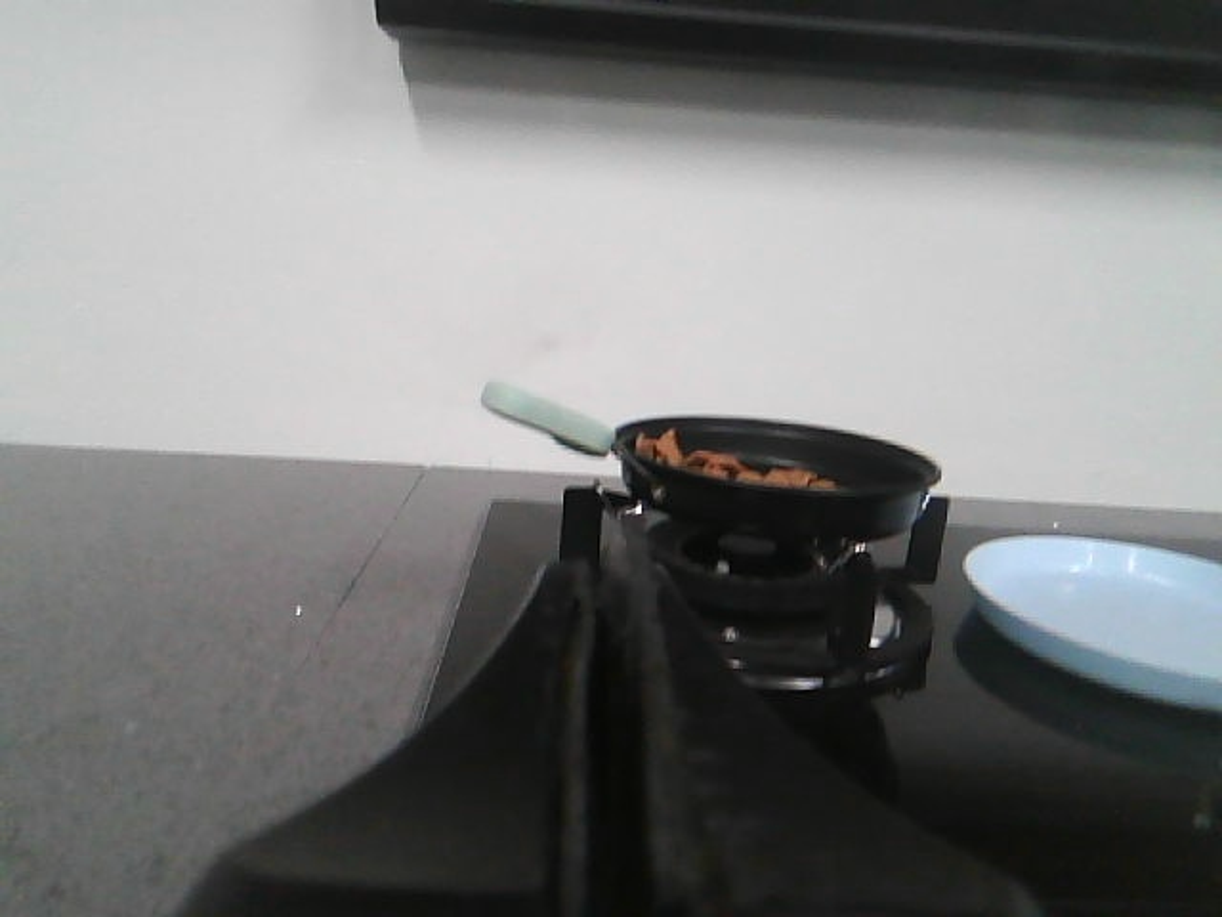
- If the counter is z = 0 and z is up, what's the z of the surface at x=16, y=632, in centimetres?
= 0.0
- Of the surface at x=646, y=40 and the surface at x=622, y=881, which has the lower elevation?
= surface at x=622, y=881
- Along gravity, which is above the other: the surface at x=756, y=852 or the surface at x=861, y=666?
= surface at x=756, y=852
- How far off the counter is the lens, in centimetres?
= 19.7
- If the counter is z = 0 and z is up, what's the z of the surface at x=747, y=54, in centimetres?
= 31.7
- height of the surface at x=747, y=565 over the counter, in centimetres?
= 3.7
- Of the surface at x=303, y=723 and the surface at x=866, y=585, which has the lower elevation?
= surface at x=303, y=723
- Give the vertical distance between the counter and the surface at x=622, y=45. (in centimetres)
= 31.6
